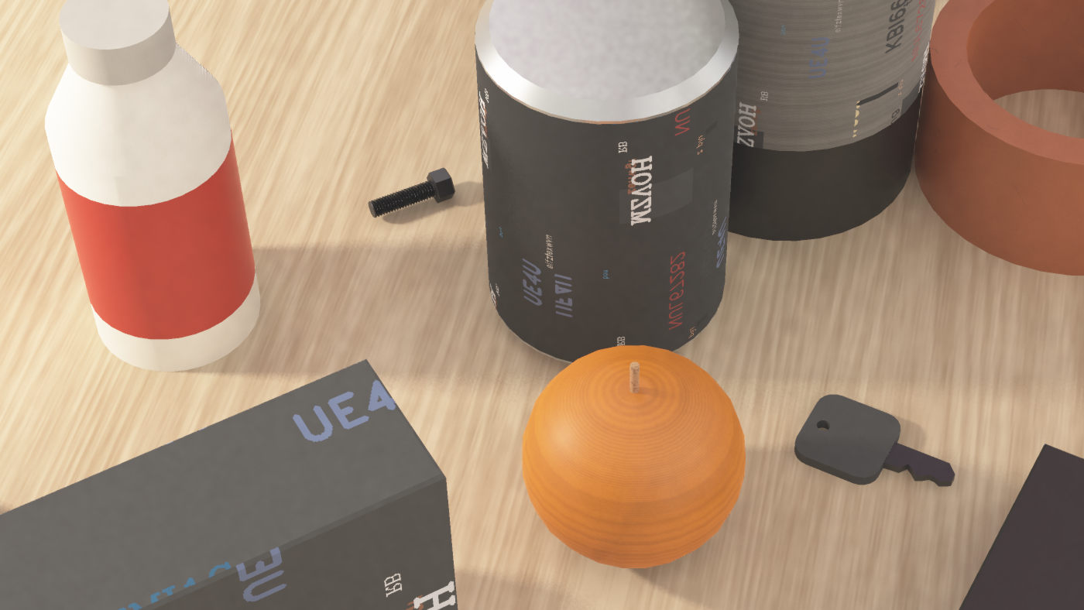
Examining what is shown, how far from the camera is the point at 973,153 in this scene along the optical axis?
67.2 cm

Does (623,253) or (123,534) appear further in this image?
(623,253)

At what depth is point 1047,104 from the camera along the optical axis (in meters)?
0.739

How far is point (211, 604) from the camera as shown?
41.5cm

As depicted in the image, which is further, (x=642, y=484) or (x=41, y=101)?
(x=41, y=101)

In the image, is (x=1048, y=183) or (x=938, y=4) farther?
(x=938, y=4)

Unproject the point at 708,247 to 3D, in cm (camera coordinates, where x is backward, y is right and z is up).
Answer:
(-64.1, 4.9, 1.7)

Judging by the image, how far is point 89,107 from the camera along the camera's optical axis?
0.601 m

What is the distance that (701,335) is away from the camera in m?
0.673

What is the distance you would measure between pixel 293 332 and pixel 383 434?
24.9cm

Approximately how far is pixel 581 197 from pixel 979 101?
0.471 feet

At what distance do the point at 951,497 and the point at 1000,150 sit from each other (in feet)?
0.361

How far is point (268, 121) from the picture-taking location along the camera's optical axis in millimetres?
742

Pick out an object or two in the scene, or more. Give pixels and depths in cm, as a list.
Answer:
- key [862, 444]: 63.8 cm
- can [606, 168]: 59.7 cm

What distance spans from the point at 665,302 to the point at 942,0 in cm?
20.3

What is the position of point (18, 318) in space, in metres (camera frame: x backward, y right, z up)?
(-0.684, -0.165, -0.004)

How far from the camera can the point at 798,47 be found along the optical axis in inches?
25.12

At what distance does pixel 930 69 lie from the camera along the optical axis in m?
0.686
